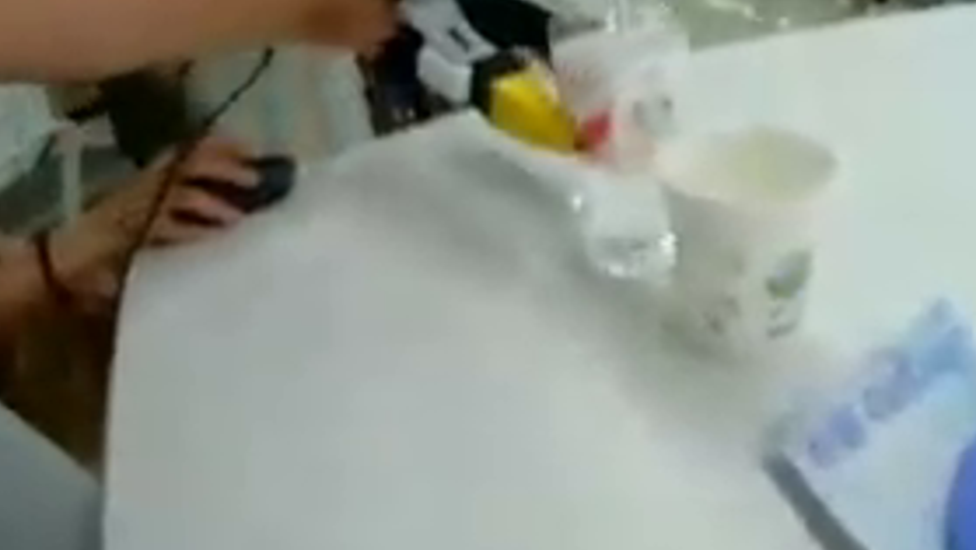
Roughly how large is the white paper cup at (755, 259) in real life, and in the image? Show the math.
Physical size ≈ 9.1 cm
Endpoints: (743, 132), (765, 348)
Size in the image = √((765 − 743)² + (348 − 132)²) = 217 px
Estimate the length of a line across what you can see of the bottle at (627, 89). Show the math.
Physical size ≈ 5.1 cm
Endpoints: (558, 83), (673, 93)
Size in the image = √((673 − 558)² + (93 − 83)²) = 115 px
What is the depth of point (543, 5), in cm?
37.4
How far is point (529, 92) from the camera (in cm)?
32.7
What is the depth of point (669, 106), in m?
0.32
